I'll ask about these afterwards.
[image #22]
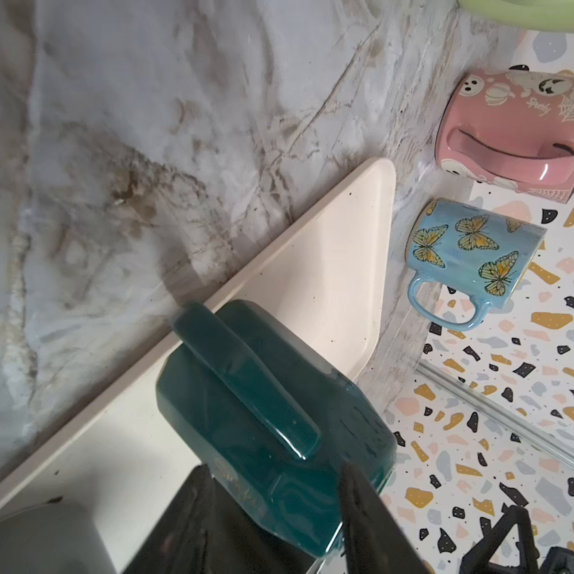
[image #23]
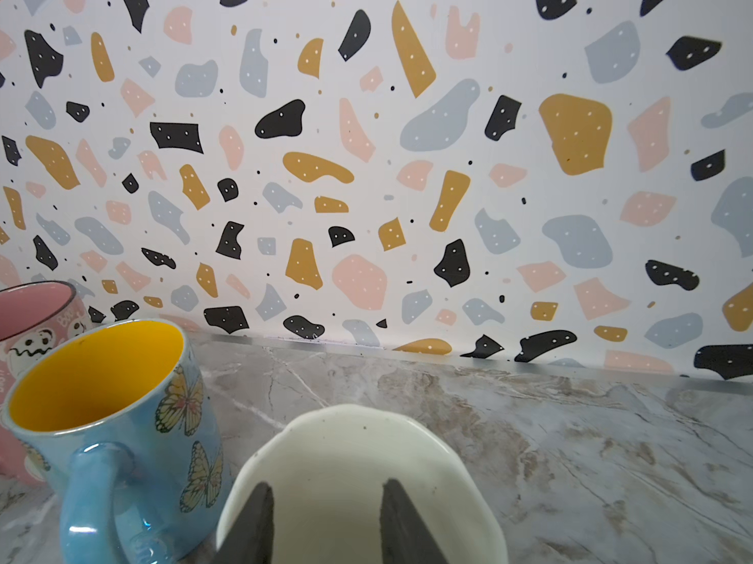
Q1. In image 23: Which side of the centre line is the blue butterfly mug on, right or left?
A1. Left

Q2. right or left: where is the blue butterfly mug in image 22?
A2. Right

